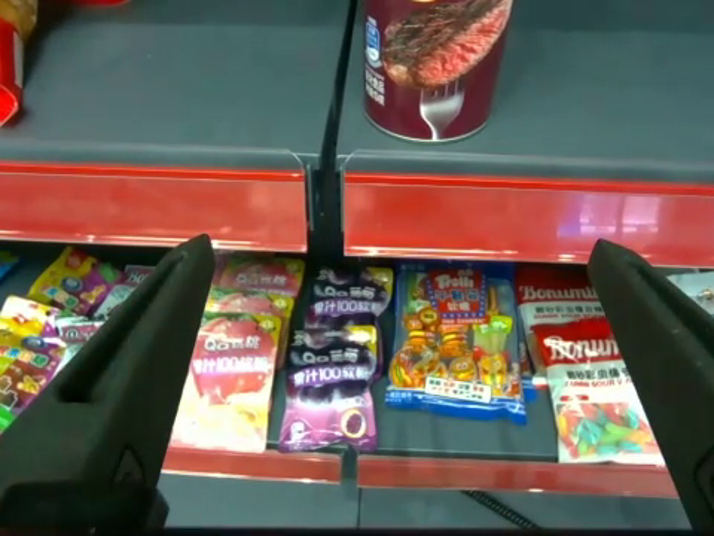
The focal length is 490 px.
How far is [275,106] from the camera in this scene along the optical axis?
0.27 m

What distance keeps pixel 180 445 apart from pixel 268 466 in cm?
10.2

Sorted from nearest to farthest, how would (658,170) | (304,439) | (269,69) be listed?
(658,170) → (269,69) → (304,439)

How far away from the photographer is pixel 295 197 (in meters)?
0.24

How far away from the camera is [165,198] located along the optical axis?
0.25 meters

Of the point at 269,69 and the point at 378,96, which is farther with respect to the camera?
the point at 269,69

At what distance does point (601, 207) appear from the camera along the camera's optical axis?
228mm

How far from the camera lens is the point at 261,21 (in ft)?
1.08

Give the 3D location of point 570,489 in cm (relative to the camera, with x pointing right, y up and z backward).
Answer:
(24.5, -25.4, -55.3)

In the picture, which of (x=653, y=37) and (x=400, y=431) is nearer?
(x=653, y=37)

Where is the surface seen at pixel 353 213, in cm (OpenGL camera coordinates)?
(-0.2, 2.6, -23.6)

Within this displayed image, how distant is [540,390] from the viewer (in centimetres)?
58.5

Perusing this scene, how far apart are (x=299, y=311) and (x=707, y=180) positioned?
19.83 inches

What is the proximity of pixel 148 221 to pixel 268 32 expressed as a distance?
0.503 feet

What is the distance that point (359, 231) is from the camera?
240 millimetres

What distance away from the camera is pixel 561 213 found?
0.23 m

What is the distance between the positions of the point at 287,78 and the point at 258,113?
1.51 inches

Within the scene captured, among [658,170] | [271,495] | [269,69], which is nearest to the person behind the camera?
[658,170]

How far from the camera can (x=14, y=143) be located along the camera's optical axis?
0.25 meters

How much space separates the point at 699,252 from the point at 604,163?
6.4 cm

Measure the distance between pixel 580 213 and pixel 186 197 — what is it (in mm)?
190

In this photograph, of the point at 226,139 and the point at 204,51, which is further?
the point at 204,51

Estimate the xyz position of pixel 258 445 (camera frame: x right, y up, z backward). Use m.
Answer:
(-0.113, -0.203, -0.556)
